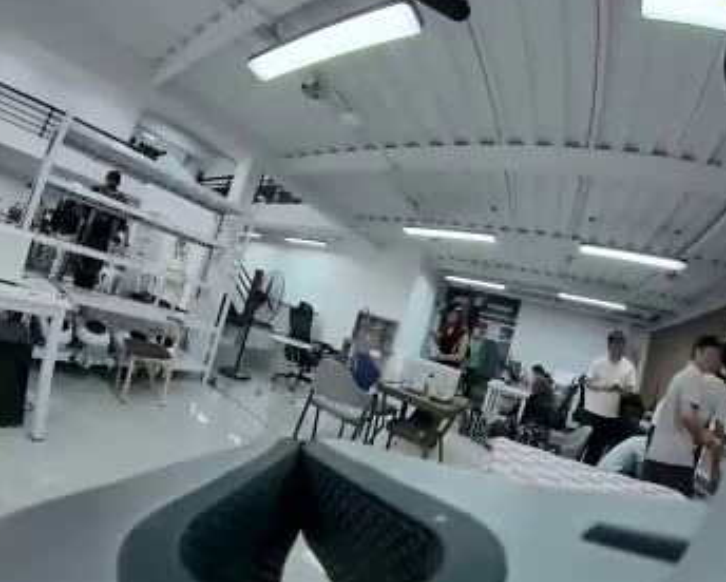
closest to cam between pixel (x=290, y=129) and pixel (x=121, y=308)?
Pixel (x=121, y=308).
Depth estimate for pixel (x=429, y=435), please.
2.71 m.
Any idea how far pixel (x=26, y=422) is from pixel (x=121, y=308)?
1.24 m.
